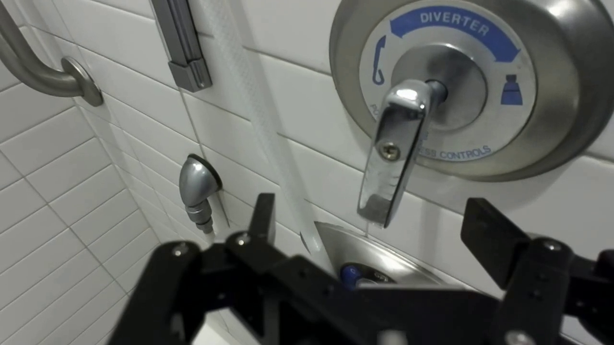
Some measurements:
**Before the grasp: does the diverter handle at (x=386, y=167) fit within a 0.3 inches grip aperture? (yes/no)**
No

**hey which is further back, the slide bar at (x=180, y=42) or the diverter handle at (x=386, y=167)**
The slide bar

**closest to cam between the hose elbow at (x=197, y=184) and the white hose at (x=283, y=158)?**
The white hose

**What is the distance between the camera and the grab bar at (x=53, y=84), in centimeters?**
50.2 centimeters

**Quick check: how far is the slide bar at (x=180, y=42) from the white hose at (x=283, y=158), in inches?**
5.1 inches

